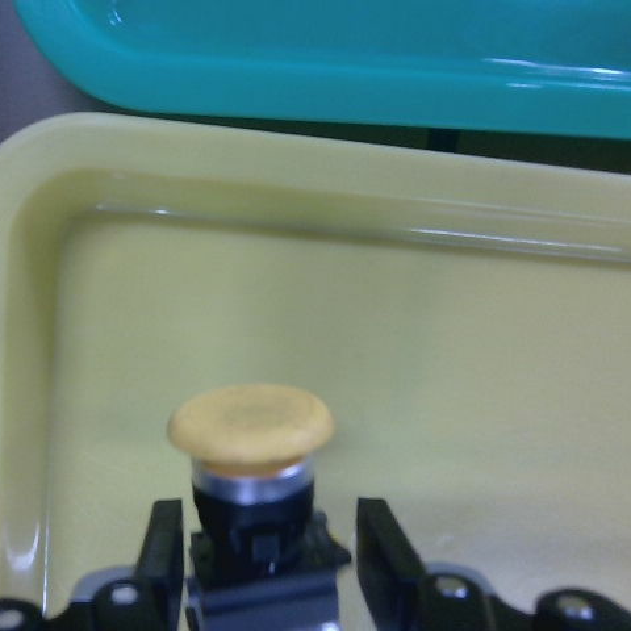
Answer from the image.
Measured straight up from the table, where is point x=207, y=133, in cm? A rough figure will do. 3
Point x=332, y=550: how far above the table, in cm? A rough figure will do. 7
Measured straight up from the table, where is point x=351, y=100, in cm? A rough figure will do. 3
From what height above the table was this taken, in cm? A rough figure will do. 20
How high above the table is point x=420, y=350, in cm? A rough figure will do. 0
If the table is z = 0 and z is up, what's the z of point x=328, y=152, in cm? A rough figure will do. 3
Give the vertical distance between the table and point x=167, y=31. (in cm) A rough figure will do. 0
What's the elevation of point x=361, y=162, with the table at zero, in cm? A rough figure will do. 3
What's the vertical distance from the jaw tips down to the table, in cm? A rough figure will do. 5
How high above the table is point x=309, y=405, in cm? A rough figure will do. 5
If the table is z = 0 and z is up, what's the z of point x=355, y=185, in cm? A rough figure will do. 3
